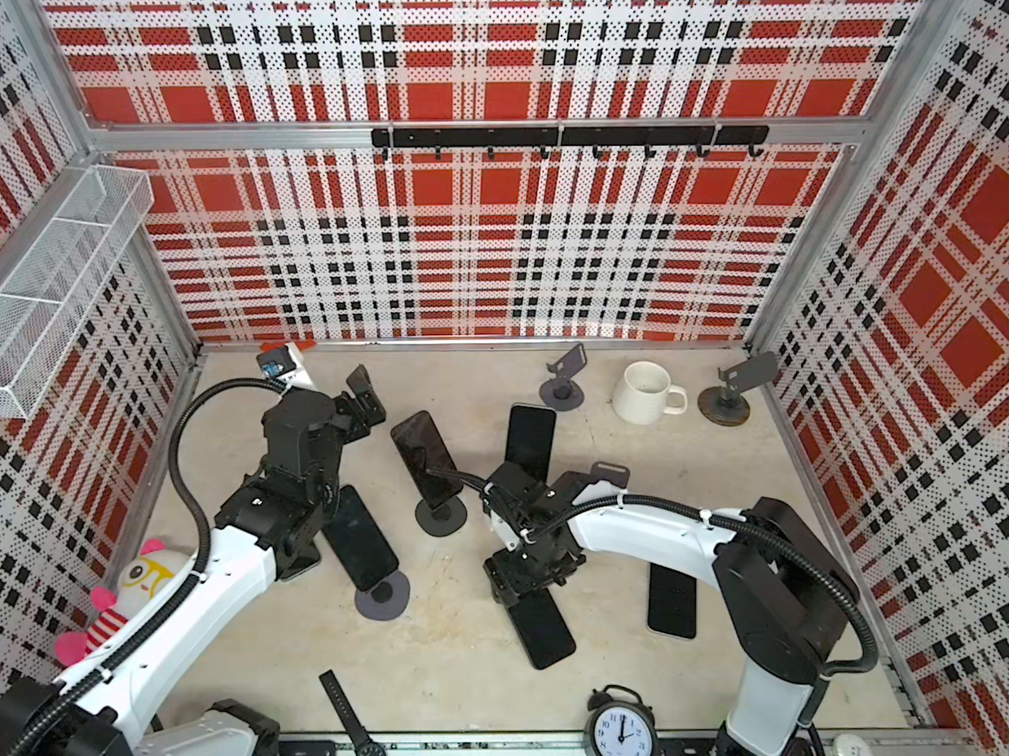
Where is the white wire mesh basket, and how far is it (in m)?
(2, 366), 0.694 m
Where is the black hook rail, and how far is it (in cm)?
(700, 137), 89.7 cm
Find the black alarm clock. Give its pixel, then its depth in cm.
(619, 733), 75.3 cm
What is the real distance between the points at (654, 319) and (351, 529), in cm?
78.7
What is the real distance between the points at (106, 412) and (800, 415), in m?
1.245
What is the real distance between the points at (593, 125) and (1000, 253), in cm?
53.7
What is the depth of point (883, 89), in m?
0.865
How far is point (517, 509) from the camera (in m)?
0.716
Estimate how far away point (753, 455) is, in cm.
106.1
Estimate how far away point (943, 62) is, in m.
0.806
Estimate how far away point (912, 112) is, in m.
0.858
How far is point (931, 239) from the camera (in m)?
0.822
